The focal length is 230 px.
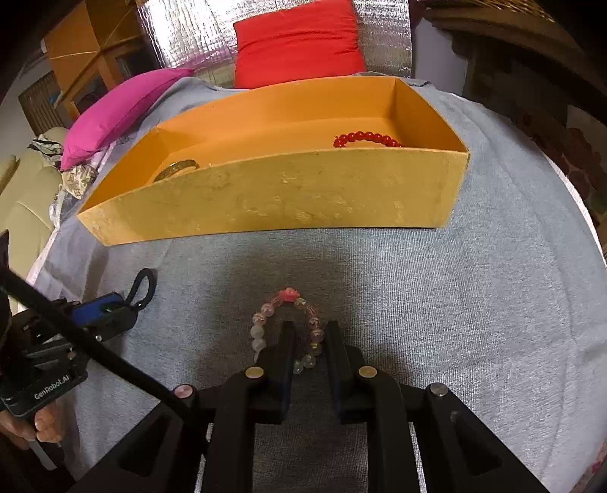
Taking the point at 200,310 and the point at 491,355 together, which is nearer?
the point at 491,355

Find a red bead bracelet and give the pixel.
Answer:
[366,138]

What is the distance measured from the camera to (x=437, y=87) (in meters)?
0.382

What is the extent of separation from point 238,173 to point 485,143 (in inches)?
10.87

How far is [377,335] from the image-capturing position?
11.8 cm

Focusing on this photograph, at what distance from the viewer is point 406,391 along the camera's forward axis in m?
0.072

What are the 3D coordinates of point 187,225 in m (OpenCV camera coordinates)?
(-0.095, -0.033, 0.166)

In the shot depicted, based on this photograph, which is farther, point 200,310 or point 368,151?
point 200,310

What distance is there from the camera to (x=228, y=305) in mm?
141

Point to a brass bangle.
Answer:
[176,168]

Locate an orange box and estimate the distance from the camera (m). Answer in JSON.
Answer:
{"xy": [288, 197], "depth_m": 0.135}

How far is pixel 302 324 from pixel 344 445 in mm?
71

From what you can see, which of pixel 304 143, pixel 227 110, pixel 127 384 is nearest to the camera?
pixel 127 384

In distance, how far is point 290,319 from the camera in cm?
13.0

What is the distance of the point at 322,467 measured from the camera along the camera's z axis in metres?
0.084

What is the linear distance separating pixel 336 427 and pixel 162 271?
171 mm

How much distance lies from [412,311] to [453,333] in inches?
1.13

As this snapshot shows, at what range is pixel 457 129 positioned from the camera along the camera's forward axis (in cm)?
20.8

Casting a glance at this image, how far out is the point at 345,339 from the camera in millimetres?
120

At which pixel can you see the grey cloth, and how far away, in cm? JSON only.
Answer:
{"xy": [474, 303], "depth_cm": 11.5}

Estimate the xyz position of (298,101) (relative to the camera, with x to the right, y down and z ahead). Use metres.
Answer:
(-0.011, -0.208, 0.238)
